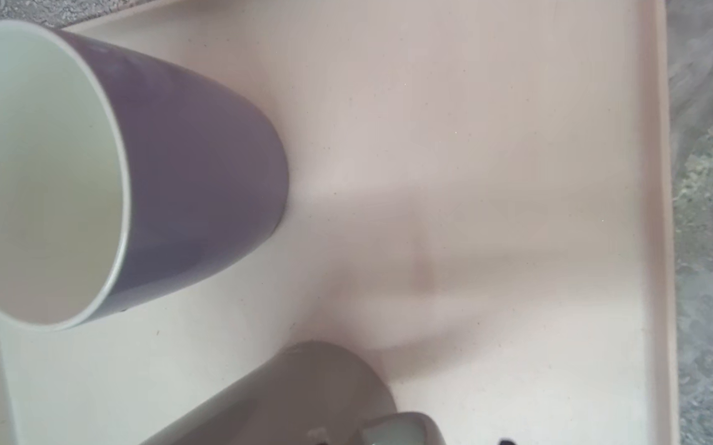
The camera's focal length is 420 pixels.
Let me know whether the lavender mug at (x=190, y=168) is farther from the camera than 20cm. no
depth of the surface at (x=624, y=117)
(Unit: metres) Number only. 0.142
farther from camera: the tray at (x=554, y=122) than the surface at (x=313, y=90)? no
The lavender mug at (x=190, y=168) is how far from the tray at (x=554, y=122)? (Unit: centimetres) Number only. 12.9
